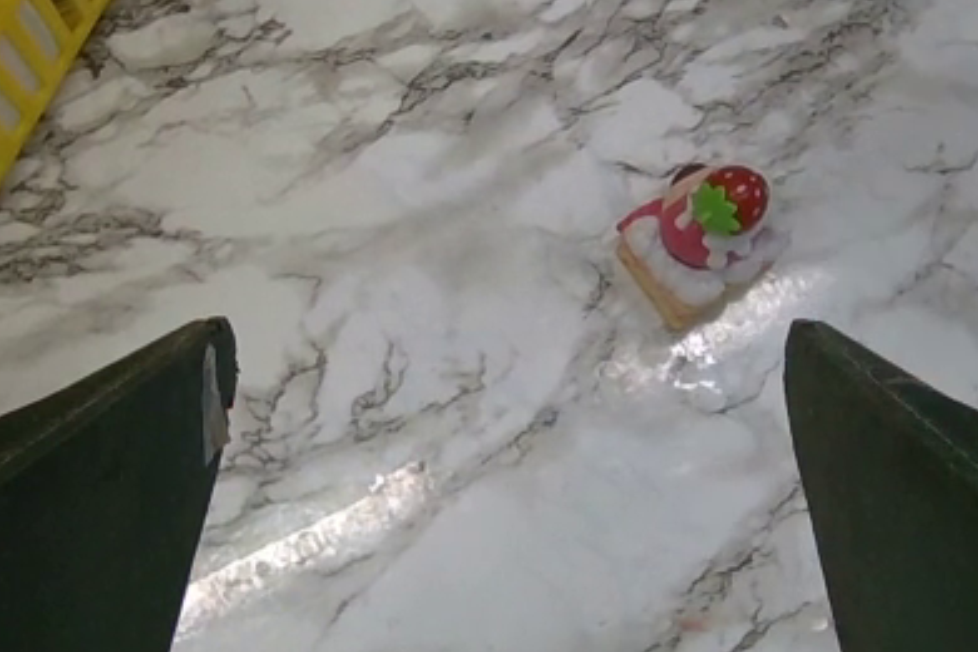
Lateral shift needed to align the end effector with the strawberry cake toy at (700, 241)?
right by 5.4cm

Along the approach vector, what's the offset from the TCP to the strawberry cake toy at (700, 241)?
11.3cm

